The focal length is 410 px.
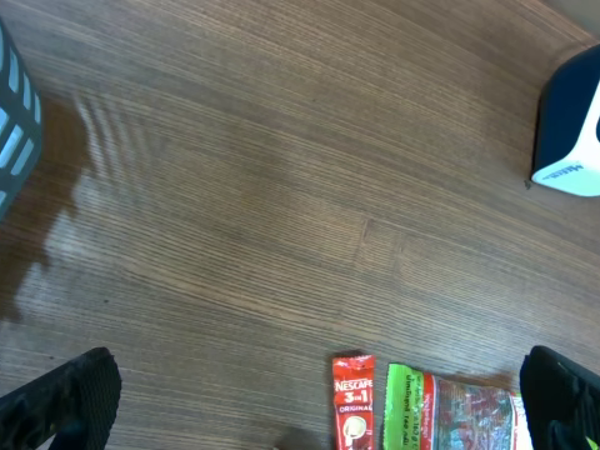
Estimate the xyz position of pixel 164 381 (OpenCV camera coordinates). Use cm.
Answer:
(-9.2, 10.7, 28.1)

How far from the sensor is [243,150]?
31.1cm

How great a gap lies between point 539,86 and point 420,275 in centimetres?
23.5

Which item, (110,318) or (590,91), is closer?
(110,318)

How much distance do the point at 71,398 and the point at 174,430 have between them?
0.230m

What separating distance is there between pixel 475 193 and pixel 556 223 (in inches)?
3.83

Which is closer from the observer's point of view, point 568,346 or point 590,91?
point 590,91

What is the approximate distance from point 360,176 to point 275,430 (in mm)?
205

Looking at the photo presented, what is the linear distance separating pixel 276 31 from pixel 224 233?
16.7 centimetres

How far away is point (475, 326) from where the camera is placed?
34.6cm

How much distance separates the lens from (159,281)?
0.939 ft

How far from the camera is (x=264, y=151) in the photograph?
314 mm

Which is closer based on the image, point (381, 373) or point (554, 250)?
point (381, 373)

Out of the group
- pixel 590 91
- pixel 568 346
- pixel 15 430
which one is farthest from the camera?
pixel 568 346

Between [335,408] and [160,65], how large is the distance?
11.28 inches

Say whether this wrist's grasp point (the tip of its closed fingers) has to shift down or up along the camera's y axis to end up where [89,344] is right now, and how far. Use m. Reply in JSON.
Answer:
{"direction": "down", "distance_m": 0.044}

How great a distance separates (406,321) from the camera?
33.0 centimetres

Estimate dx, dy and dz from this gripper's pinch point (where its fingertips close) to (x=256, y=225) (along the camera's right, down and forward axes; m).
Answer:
(-0.036, -0.034, 0.212)

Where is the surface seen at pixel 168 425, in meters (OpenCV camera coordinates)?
(-0.089, 0.136, 0.279)

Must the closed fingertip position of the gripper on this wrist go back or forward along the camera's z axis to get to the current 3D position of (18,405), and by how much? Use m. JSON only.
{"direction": "back", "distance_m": 0.026}

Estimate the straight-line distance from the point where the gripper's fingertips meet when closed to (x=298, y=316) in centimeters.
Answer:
21.6

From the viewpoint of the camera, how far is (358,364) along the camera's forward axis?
31.4 cm

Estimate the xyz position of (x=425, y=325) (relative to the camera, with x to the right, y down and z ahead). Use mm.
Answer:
(105, 84, 334)

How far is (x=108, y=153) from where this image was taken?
28.6cm

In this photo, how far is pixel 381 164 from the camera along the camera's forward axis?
1.112 feet

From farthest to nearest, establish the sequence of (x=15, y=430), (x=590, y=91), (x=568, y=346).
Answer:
1. (x=568, y=346)
2. (x=590, y=91)
3. (x=15, y=430)

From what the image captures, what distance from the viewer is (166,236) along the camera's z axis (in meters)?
0.291
